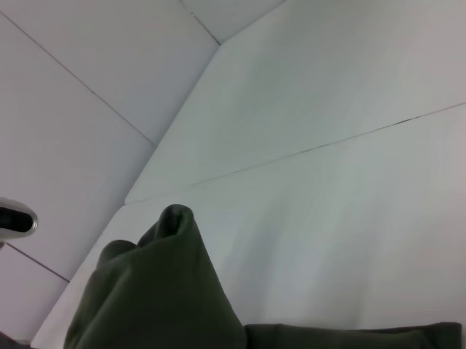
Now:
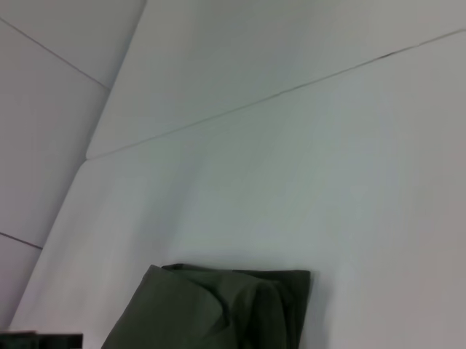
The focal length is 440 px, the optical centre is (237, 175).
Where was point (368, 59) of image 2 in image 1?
[386, 124]
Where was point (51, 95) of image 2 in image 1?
[104, 144]
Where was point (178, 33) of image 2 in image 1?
[224, 101]
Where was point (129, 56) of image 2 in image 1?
[178, 118]
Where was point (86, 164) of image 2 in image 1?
[123, 208]
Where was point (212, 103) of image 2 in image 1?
[245, 157]
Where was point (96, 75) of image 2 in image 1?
[146, 131]
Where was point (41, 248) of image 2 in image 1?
[68, 281]
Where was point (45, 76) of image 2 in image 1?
[102, 127]
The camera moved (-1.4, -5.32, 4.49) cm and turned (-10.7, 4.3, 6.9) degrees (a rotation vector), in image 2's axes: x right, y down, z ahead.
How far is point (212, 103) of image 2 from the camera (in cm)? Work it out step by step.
In image 1: (245, 157)
Lens distortion: small
With the camera's turn undone = (245, 157) rotated by (10.7, -4.3, -6.9) degrees = (204, 74)
Shift in y = 74 - 103 = -29 px
Pixels from centre = 74 - 175 = -101 px
Depth = (focal length * move down - pixels from centre * move ahead) / shift = (440 * (-5.32) - (-101) * 4.49) / (-29) = (-2340.8 - (-453.49)) / (-29) = -1887.31 / (-29) = 65.1 cm
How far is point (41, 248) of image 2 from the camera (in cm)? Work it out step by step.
In image 1: (68, 281)
Lens distortion: small
With the camera's turn undone = (68, 281) rotated by (10.7, -4.3, -6.9) degrees = (44, 220)
Shift in y = 220 - 248 = -28 px
Pixels from centre = 220 - 175 = 45 px
Depth = (focal length * move down - pixels from centre * move ahead) / shift = (440 * (-5.32) - 45 * 4.49) / (-28) = (-2340.8 - 202.05) / (-28) = -2542.85 / (-28) = 90.8 cm
